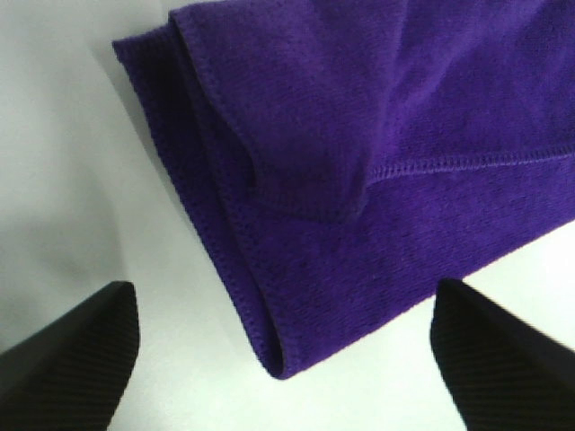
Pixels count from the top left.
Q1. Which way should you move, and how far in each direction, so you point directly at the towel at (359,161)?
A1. Right by 2.5 centimetres, then up by 3.1 centimetres

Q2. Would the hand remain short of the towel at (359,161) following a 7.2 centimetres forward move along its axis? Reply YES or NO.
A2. NO

